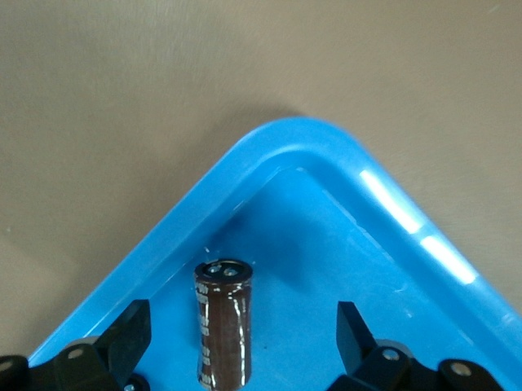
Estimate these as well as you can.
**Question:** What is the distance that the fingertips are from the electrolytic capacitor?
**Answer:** Right now, the electrolytic capacitor is 0.023 m from the gripper tips.

